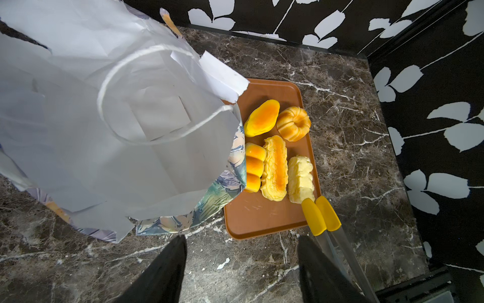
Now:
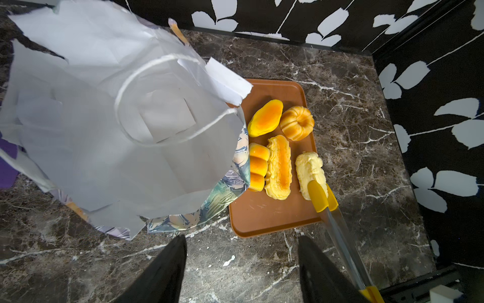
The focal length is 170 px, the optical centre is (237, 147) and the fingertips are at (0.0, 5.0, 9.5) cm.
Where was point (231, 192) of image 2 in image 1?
[226, 193]
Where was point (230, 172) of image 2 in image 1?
[225, 172]
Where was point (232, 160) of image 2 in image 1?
[227, 160]
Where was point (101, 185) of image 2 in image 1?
[86, 184]
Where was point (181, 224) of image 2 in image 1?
[172, 227]
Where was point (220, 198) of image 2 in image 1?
[215, 199]
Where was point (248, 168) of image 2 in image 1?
[244, 168]
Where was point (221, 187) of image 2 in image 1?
[216, 188]
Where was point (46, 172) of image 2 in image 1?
[24, 170]
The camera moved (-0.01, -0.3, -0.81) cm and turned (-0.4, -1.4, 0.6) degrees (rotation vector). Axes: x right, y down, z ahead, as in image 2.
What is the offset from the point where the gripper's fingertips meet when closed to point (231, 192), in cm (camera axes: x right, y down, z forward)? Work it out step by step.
Match in image 1: (226, 193)
Lens distortion: small
With the camera's turn undone = (226, 193) rotated by (0.4, 1.4, -0.6) degrees = (231, 192)
Parallax in x = 231 - 231 = 0 px, too small to triangulate
Depth: about 17.8 cm
Right of the camera: about -0.6 cm
Down from the camera: about 4.4 cm
From the fingertips = (right, down, depth) - fingertips = (-0.6, 4.4, 17.8) - (0.0, 5.0, 9.5) = (-0.6, -0.6, 8.3) cm
Is that point where the fingertips would close? no
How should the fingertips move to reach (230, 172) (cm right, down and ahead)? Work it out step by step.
Match in image 1: (225, 172)
Lens distortion: small
With the camera's turn undone = (225, 172) rotated by (0.4, 1.4, -0.6) degrees = (229, 171)
Parallax in x = 229 - 230 = -1 px, too small to triangulate
Depth: about 17.7 cm
Right of the camera = (x - centre x) * depth / focal length = (230 - 237) * 17.7 / 170 = -0.7 cm
Down from the camera = (y - centre y) * depth / focal length = (172 - 147) * 17.7 / 170 = 2.6 cm
From the fingertips = (right, down, depth) - fingertips = (-0.7, 2.6, 17.7) - (0.0, 5.0, 9.5) = (-0.7, -2.4, 8.2) cm
Is that point where the fingertips would close? no
